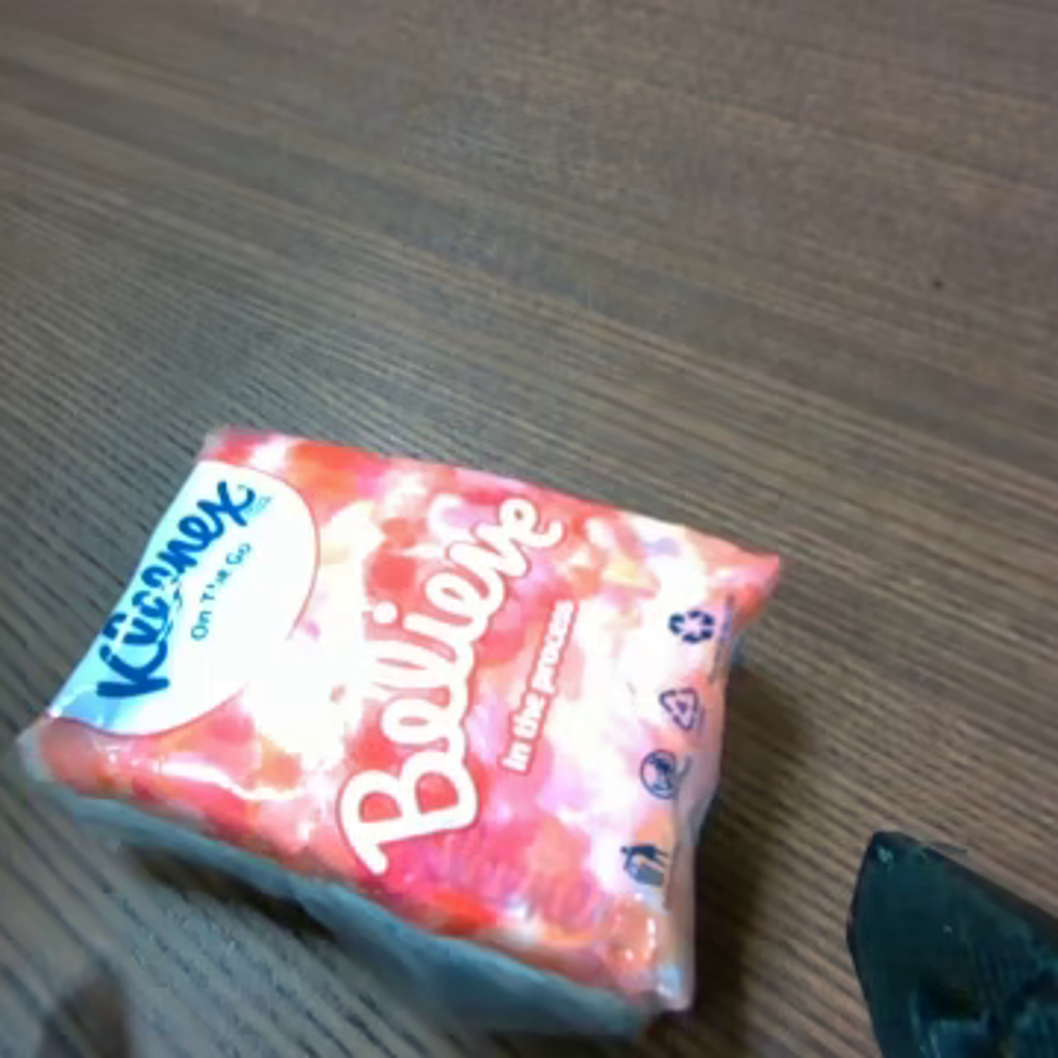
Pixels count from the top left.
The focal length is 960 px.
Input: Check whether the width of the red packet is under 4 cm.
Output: No.
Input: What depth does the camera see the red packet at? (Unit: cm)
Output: The red packet sits 9.7 cm from the camera.
